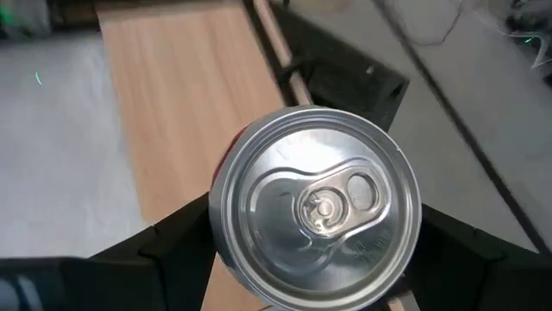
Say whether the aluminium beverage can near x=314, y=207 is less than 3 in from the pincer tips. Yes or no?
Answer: Yes
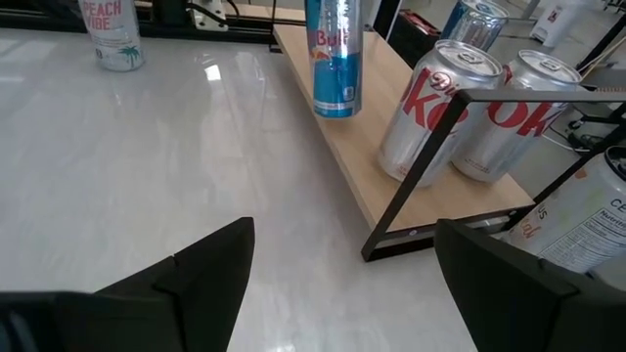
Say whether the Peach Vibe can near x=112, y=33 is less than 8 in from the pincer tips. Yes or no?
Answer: No
